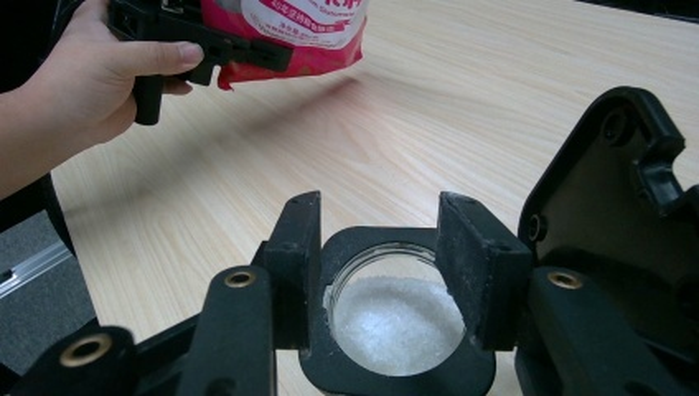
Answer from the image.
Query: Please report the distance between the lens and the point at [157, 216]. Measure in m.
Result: ~0.315 m
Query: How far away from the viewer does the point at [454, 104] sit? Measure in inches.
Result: ~13.7 in
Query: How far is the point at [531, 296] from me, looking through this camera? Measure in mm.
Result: ~69 mm
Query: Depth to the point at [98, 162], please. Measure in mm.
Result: ~382 mm
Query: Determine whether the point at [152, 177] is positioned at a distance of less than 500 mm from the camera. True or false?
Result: True
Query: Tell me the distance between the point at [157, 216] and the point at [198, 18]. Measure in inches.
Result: ~6.6 in
